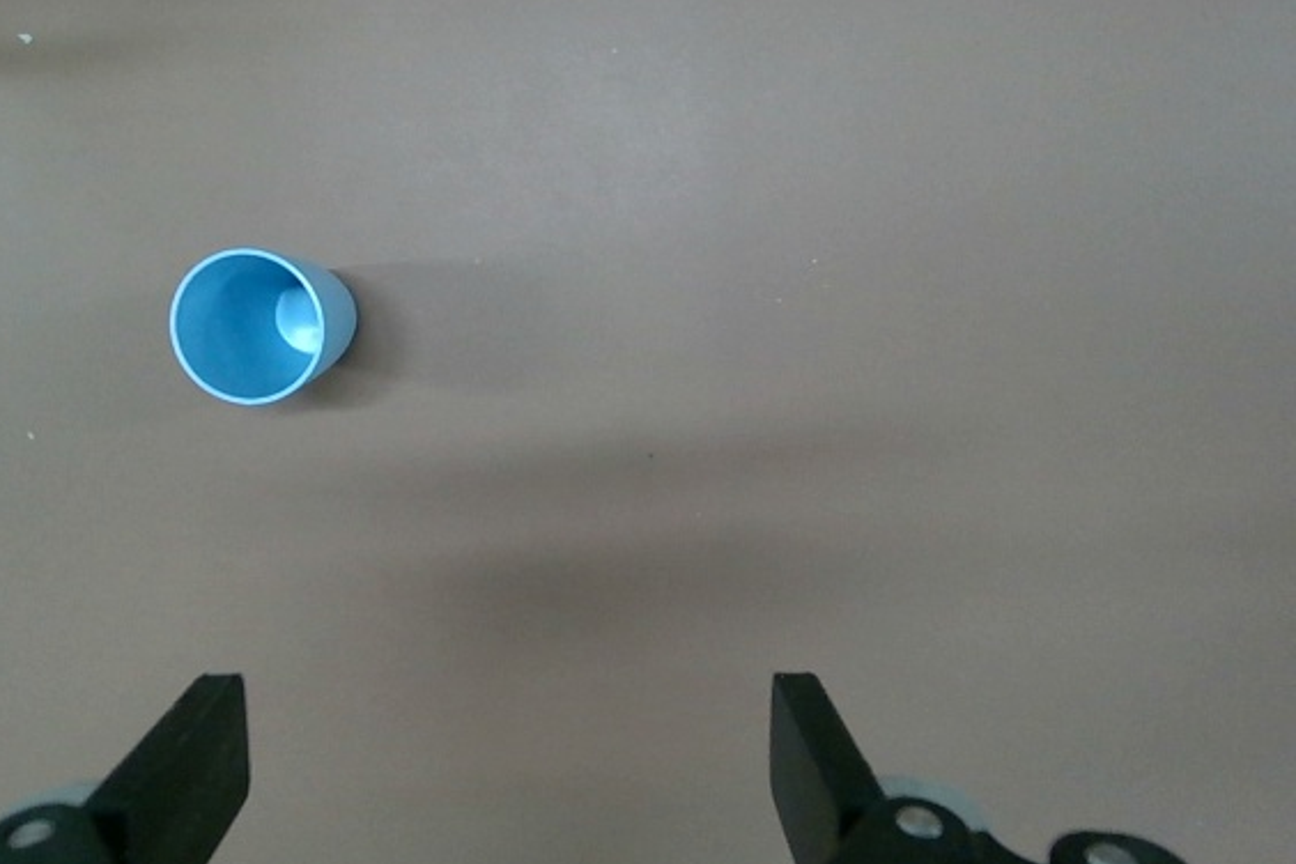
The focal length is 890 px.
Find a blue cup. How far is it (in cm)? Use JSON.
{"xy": [263, 322], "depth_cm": 52.7}
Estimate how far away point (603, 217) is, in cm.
53.2
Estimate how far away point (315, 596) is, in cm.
56.8
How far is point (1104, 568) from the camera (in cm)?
54.3
